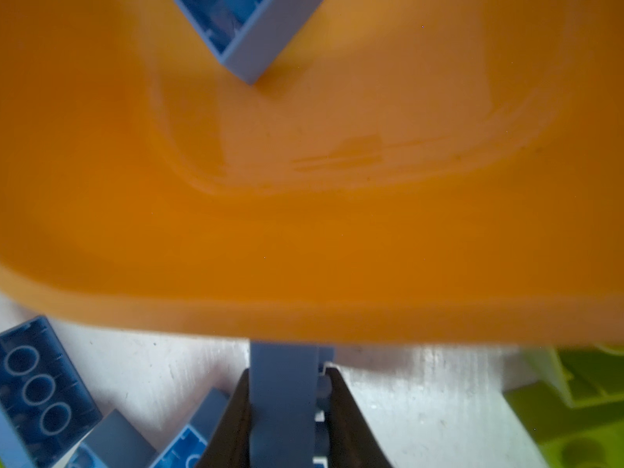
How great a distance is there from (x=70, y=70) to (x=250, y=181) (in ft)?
0.20

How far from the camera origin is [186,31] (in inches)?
3.44

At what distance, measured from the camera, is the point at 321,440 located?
0.245 feet

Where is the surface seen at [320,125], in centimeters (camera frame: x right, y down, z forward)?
(0.2, -3.4, 8.7)

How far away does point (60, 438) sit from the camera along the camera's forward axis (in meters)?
0.12

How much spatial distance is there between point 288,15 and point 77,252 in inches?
2.97

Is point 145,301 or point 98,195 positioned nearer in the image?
point 145,301

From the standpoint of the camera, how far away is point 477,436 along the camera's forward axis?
103mm

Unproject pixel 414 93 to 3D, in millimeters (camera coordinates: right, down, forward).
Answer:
(30, -40, 82)

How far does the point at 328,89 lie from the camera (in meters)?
0.09

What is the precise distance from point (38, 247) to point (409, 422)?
12.7 cm

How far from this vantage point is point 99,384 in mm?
135

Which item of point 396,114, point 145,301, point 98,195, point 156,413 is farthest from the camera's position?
point 156,413

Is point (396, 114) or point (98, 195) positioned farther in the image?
point (396, 114)

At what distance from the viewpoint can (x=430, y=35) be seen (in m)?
0.08

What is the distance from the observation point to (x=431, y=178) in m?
0.08

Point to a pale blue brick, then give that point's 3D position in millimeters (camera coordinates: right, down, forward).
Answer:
[283, 422], at (-8, 48, 71)

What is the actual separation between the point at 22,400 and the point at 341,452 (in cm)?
16.0
